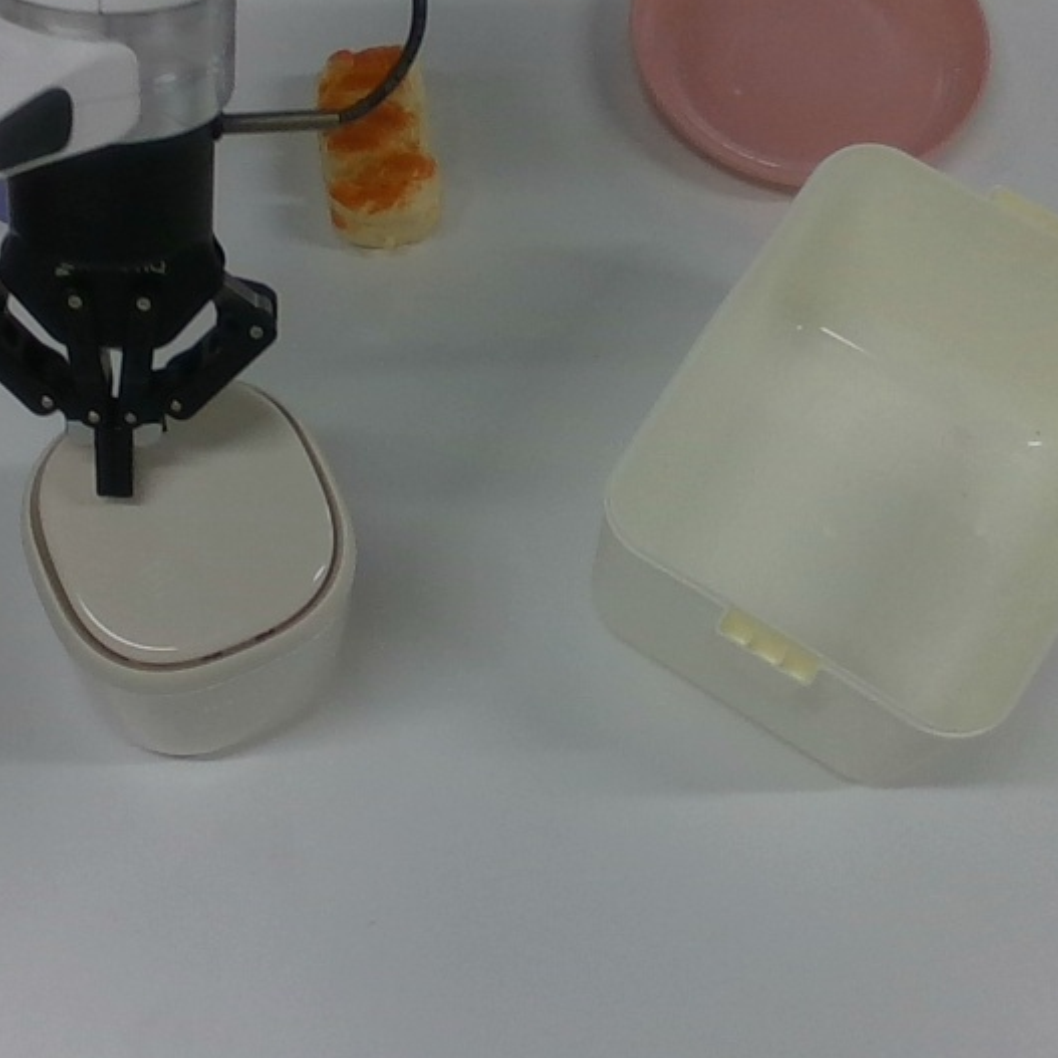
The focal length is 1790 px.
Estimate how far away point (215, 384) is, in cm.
69.7
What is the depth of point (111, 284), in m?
0.668
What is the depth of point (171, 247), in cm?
63.8
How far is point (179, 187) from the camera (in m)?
0.625
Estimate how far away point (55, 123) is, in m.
0.572
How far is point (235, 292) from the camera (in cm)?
68.1
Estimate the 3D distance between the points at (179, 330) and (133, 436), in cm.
5.9
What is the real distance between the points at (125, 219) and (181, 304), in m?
0.060
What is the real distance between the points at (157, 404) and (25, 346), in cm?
5.6
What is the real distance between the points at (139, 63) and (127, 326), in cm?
12.4
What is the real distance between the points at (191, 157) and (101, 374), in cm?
10.6
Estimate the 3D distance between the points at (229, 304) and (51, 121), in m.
0.133
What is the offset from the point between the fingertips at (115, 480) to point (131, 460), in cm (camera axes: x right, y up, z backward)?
0.9, 0.9, 1.7
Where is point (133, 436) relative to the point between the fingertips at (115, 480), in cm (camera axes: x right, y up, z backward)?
1.0, 1.8, 2.3
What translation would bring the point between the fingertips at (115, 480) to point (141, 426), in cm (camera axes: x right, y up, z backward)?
1.5, 2.2, 3.3
